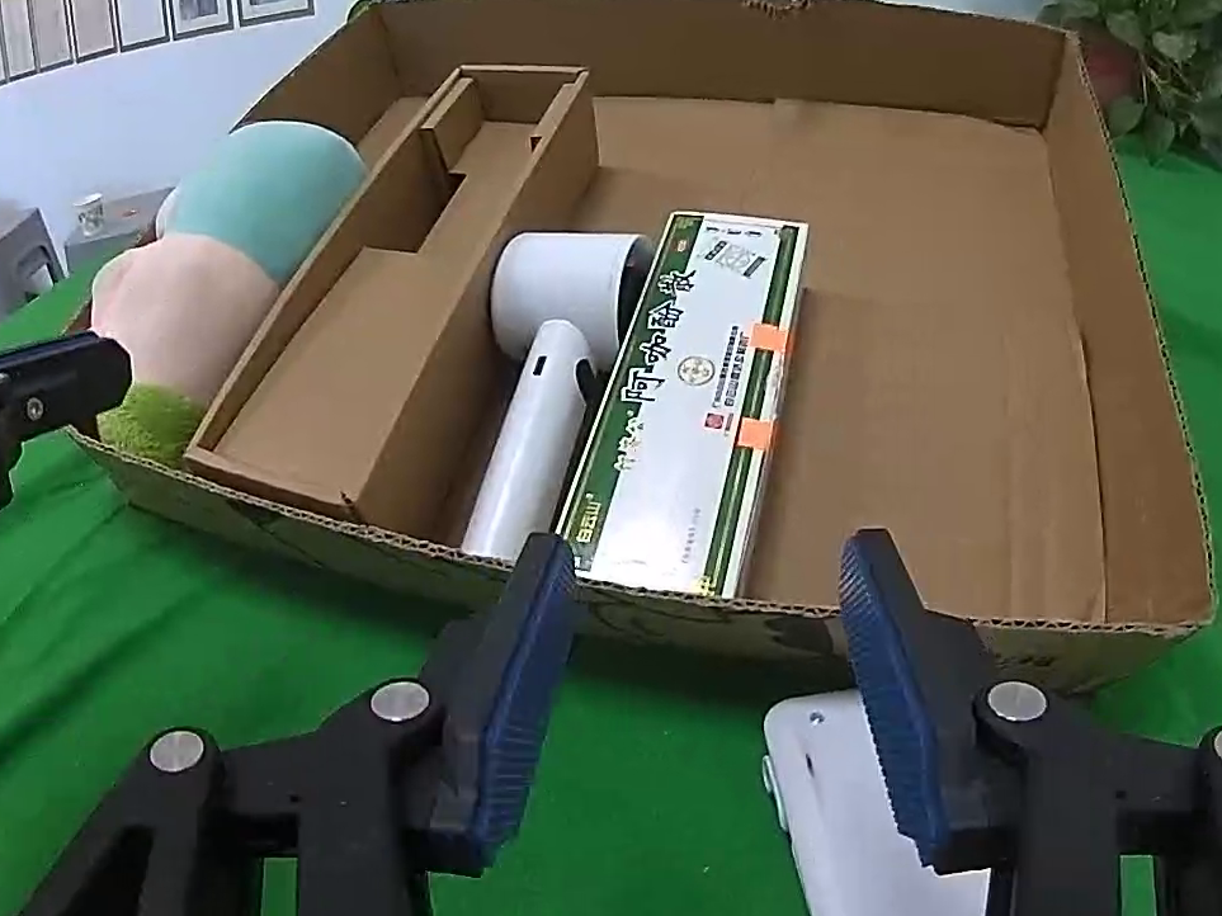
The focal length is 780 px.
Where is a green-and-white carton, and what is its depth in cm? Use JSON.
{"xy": [704, 382], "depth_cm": 29.3}
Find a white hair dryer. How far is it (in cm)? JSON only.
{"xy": [552, 357], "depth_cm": 30.0}
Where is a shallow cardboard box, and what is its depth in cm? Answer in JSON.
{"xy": [1126, 283], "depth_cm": 29.1}
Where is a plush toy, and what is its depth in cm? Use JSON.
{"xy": [222, 255], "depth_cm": 28.1}
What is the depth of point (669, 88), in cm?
47.3
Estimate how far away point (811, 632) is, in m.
0.211
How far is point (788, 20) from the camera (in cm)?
42.9
